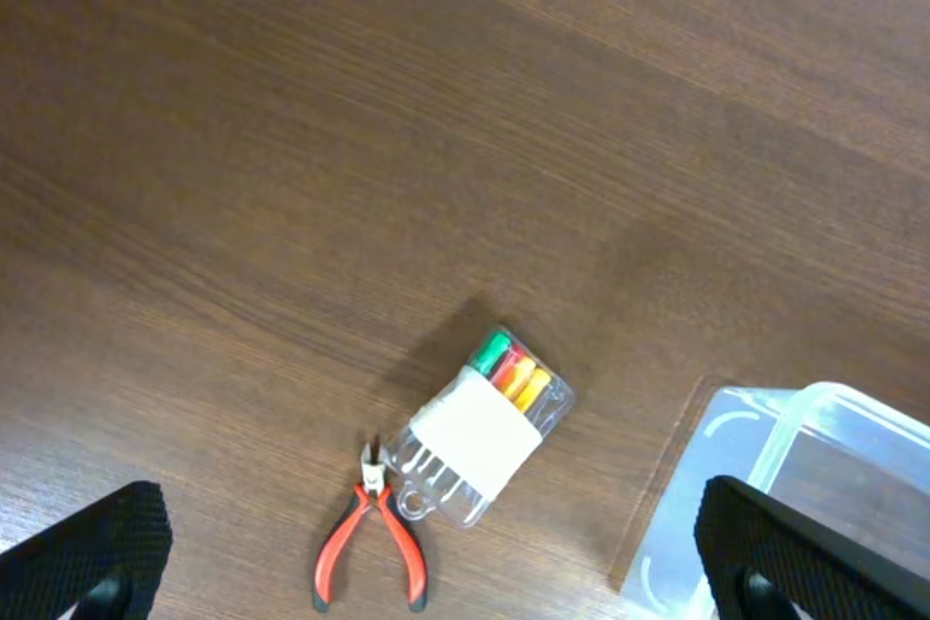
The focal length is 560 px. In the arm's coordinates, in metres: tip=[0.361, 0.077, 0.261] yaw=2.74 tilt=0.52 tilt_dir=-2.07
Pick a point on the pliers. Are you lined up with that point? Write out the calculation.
Pliers: at (372, 489)
Spot straight below the gripper: (412, 389)
Gap right in the image ~ -0.024 m
Gap up in the image ~ -0.063 m
Image right, in the arm's axes = (cos(yaw), sin(yaw)) = (cos(2.74), sin(2.74)) = (-0.920, 0.391)
Image up, in the arm's axes = (-sin(yaw), cos(yaw)) = (-0.391, -0.920)
Move = gap right * image right + gap up * image up = -0.024 * (-0.920, 0.391) + (-0.063) * (-0.391, -0.920) = (0.047, 0.049) m
Target = tip + move = (0.361, 0.077) + (0.047, 0.049) = (0.408, 0.126) m
Length of the move = sqrt(0.047**2 + 0.049**2) = 0.068 m
Lined up (within 0.02 m)? 0.068 >= 0.02, so no
